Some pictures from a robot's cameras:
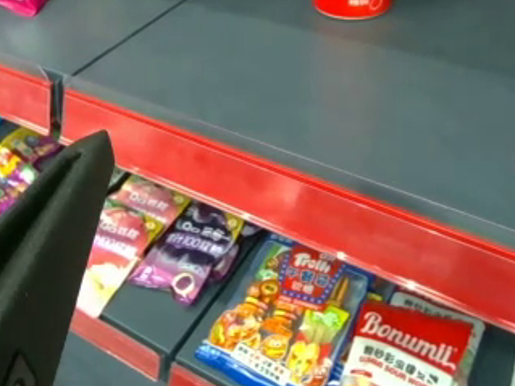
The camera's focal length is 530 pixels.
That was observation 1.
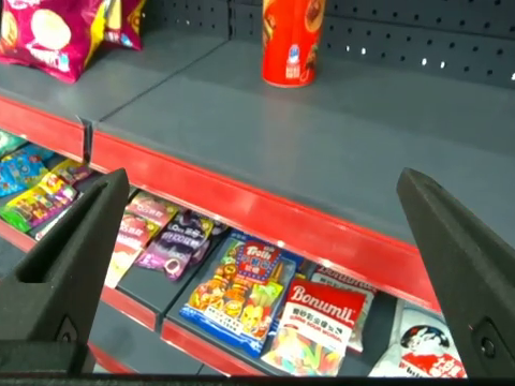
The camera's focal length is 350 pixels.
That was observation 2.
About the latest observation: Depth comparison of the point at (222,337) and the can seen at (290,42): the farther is the point at (222,337).
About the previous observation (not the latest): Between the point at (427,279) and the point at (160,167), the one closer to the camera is the point at (427,279).
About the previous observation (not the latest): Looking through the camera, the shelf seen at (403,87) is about 35 centimeters away.
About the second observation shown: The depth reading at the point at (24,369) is 6 centimeters.
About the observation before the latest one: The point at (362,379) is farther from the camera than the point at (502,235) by 36 centimeters.
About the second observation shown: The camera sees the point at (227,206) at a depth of 31 centimeters.
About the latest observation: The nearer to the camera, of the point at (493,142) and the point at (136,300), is the point at (493,142).
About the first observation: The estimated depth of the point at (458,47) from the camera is 39 centimeters.
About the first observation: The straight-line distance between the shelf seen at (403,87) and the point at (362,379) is 39 centimeters.
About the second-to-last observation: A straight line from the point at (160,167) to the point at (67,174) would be 24 centimeters long.
